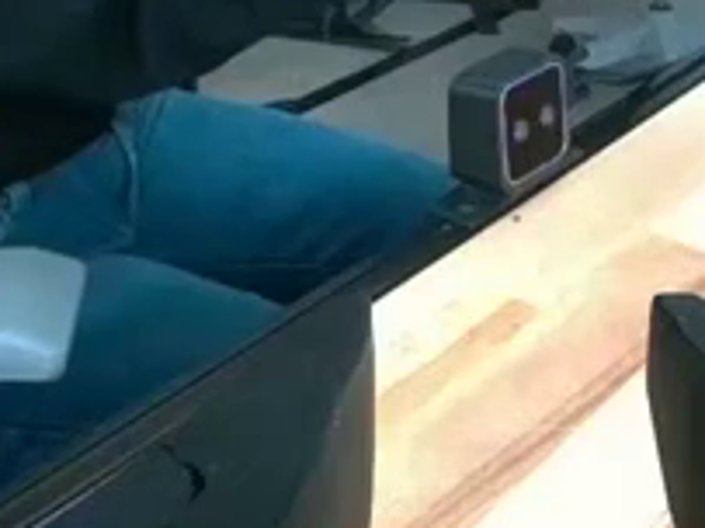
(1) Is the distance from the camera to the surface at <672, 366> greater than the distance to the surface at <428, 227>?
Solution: no
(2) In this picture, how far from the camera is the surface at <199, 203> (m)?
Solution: about 0.657m
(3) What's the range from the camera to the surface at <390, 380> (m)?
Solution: about 0.374m
